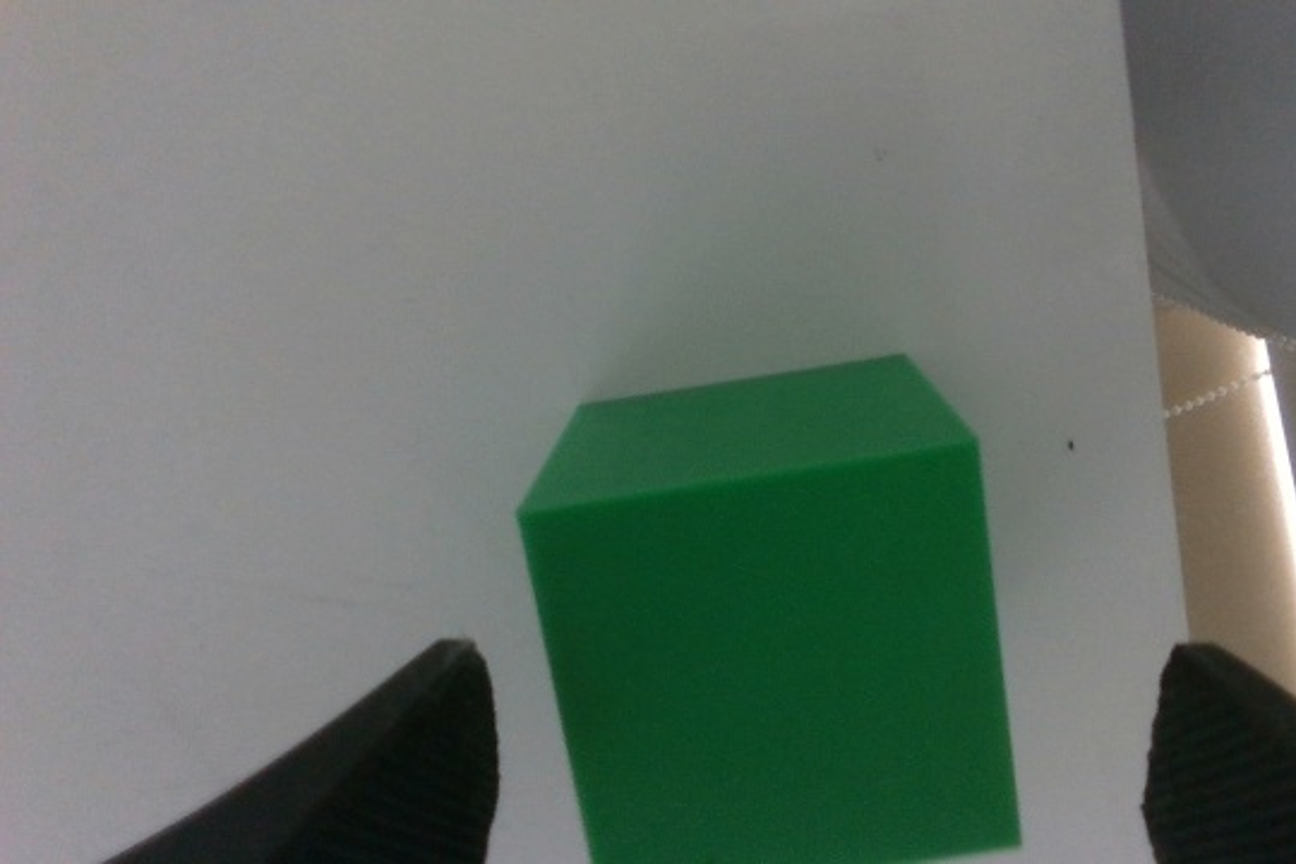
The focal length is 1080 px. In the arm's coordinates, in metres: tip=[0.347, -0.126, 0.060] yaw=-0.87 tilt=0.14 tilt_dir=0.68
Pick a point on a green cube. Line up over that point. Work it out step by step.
Green cube: at (766, 610)
Spot straight below the gripper: (827, 707)
Error right in the image ≈ -0.007 m
Error up in the image ≈ 0.011 m
Image right, in the arm's axes = (cos(yaw), sin(yaw)) = (cos(-0.87), sin(-0.87)) = (0.645, -0.764)
Image up, in the arm's axes = (-sin(yaw), cos(yaw)) = (0.764, 0.645)
Move = error right × image right + error up × image up = -0.007 × (0.645, -0.764) + 0.011 × (0.764, 0.645) = (0.004, 0.012) m
Target = tip + move = (0.347, -0.126) + (0.004, 0.012) = (0.351, -0.114) m
Distance to move = √(0.004² + 0.012²) = 0.013 m
Lined up before the move (within 0.02 m)? 0.013 < 0.02, so yes
